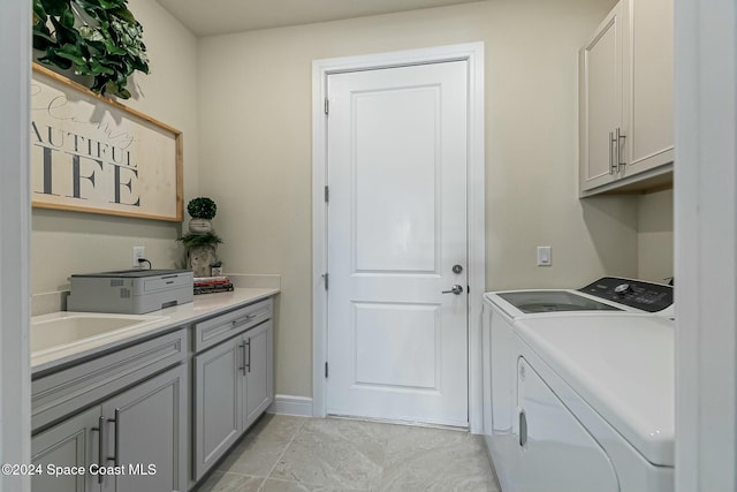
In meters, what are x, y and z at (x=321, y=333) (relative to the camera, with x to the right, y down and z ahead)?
(-0.31, 0.59, 2.25)

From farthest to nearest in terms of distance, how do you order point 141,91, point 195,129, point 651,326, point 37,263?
point 195,129
point 141,91
point 37,263
point 651,326

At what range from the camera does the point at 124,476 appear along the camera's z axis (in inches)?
45.6

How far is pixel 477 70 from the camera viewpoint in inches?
81.2

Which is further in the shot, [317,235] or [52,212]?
[317,235]

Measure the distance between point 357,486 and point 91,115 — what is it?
2.23 meters

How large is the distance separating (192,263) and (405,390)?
1623 millimetres

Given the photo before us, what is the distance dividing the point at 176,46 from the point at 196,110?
0.40 m

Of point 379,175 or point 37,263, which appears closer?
point 37,263

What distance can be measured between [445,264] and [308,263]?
35.9 inches

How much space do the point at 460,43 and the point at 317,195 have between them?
1.31 m

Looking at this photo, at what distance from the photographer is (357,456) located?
72.4 inches

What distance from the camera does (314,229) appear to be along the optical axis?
7.39 feet

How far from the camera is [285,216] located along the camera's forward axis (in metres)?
2.32

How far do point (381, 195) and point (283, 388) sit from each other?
1.48 metres

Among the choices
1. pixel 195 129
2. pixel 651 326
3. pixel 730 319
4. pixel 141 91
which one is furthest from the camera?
pixel 195 129

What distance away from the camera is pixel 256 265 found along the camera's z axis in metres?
2.36

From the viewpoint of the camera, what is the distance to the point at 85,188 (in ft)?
5.31

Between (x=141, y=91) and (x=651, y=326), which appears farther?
(x=141, y=91)

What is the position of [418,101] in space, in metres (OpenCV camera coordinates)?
(0.32, -0.92, 2.14)

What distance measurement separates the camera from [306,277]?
229 centimetres

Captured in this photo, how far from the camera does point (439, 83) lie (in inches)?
83.4

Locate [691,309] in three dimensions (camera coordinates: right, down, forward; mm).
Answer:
(328, 64, 340)
